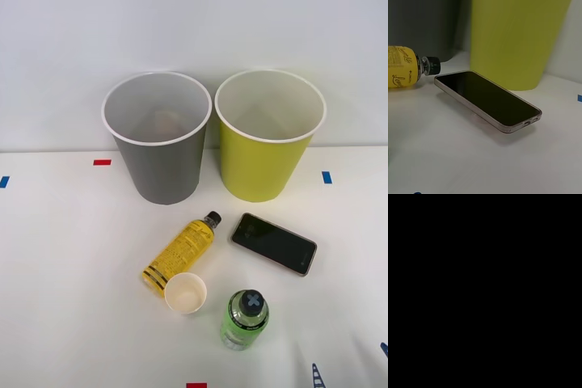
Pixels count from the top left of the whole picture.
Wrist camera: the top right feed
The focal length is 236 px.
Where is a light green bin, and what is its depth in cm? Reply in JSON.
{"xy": [523, 15], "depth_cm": 39.0}
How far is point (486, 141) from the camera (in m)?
0.315
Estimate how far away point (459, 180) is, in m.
0.248
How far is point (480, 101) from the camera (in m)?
0.329
